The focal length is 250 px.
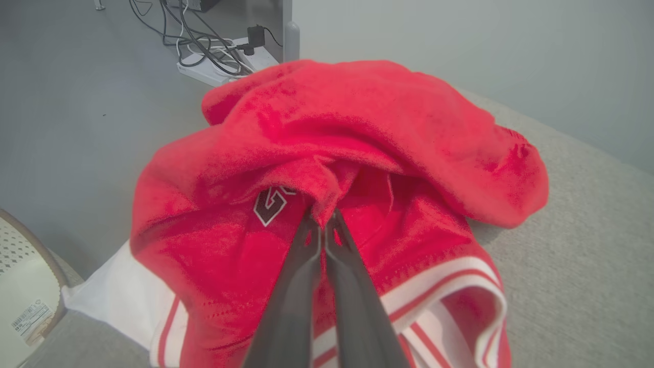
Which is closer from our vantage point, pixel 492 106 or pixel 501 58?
pixel 492 106

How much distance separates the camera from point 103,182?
638 mm

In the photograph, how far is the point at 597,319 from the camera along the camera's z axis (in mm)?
141

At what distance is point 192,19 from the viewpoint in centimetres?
110.9

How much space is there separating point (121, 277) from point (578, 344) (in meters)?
0.265

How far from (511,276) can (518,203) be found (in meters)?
0.047

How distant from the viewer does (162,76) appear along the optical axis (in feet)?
2.923

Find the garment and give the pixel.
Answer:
[357, 133]

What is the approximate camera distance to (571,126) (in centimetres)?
47.1

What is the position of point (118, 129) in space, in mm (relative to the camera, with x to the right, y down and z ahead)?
(-631, -202, 739)

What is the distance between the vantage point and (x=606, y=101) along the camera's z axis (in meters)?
0.415

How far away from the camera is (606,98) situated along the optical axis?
41.2 centimetres

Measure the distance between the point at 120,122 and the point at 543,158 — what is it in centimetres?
100.6

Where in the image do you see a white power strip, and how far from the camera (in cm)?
(200, 70), 88.6 cm

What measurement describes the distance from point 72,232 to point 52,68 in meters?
0.760

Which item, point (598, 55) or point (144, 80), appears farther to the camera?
point (144, 80)

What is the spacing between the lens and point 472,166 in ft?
0.499

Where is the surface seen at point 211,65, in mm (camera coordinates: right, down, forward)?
(-426, -480, 910)
